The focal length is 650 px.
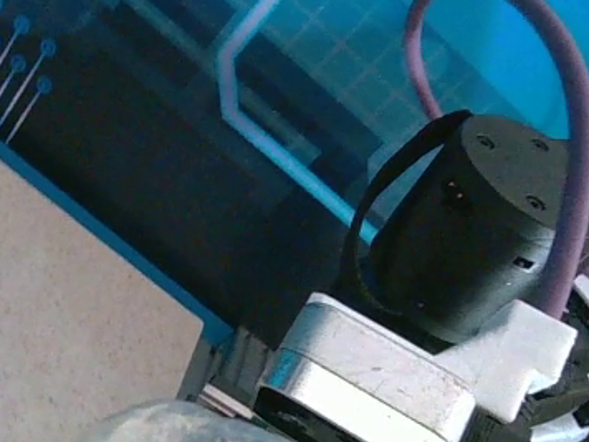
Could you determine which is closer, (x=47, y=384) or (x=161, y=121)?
(x=47, y=384)

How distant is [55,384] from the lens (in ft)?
1.81

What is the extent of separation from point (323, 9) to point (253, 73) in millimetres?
93

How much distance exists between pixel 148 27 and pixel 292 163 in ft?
0.69

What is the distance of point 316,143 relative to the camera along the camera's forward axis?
701 millimetres

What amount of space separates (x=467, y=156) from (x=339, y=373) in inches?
3.68

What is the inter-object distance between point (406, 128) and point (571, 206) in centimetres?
50.0

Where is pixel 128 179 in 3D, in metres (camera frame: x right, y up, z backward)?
(-0.196, 0.049, -0.742)

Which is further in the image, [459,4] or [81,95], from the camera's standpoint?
[81,95]

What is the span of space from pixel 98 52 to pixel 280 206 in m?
0.26

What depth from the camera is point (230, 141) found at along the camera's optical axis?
2.324 feet

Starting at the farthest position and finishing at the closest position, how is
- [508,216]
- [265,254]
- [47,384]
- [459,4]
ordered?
[265,254] → [459,4] → [47,384] → [508,216]

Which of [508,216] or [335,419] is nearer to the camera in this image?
[335,419]

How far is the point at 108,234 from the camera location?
76.4 cm

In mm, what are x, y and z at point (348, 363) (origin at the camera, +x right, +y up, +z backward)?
(11, -31, -141)

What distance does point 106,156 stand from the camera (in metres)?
0.73

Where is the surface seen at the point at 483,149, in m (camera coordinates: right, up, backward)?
(0.059, 0.022, -0.213)

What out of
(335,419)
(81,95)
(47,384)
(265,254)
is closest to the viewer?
(335,419)

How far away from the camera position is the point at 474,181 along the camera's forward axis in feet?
0.66

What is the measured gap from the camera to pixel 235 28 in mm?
655

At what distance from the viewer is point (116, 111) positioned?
2.314 feet

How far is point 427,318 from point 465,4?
0.48 meters

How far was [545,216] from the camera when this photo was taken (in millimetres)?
199
